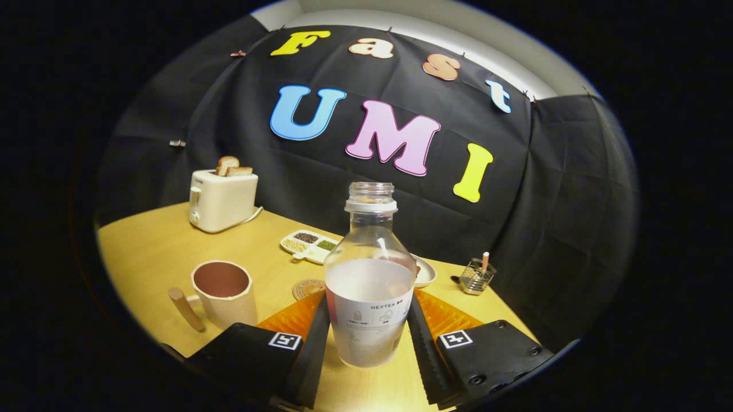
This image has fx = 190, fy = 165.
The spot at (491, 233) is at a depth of 83.1 cm.
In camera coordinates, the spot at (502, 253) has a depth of 79.1 cm.
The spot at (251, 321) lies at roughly 13.4 cm from the camera.
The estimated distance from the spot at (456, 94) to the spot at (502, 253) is 95.8 cm.
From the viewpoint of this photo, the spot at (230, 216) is 42.8 cm away.
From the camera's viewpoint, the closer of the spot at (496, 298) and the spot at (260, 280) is the spot at (260, 280).
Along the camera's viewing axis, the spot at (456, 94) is 66.8 cm out.
